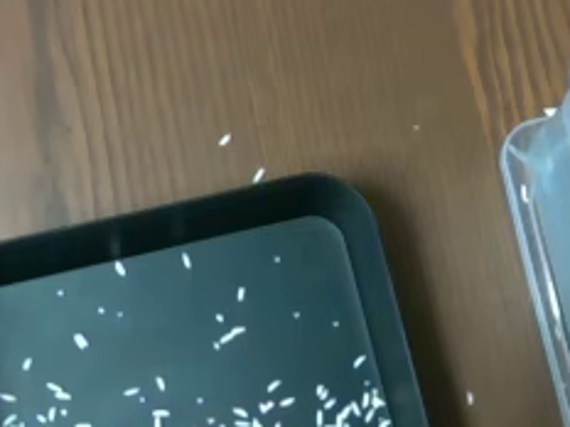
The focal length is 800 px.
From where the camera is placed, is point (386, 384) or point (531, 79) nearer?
point (386, 384)

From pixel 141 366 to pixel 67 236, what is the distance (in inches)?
2.45

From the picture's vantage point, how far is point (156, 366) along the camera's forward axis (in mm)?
344

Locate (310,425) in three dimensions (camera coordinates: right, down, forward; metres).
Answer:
(0.012, 0.090, 0.339)

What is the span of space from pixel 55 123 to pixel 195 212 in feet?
0.260

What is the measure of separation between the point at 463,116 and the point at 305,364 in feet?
0.442

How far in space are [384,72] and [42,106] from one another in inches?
5.96

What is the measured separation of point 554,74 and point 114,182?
0.688ft

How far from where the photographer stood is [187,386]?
342mm

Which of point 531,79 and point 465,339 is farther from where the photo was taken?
point 531,79

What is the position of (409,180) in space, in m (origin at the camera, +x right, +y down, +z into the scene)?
(0.057, -0.015, 0.361)

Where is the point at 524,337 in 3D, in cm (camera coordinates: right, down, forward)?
(10.8, 5.6, 34.7)

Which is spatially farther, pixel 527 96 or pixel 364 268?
pixel 527 96

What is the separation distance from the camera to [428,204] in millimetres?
359

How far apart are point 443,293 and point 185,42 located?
16.2 centimetres

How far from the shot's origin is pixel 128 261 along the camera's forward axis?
352 millimetres

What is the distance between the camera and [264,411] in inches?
13.39

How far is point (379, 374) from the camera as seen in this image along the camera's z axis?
0.343 meters

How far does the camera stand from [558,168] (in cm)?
33.3

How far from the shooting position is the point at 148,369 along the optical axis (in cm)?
34.4

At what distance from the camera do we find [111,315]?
1.141ft
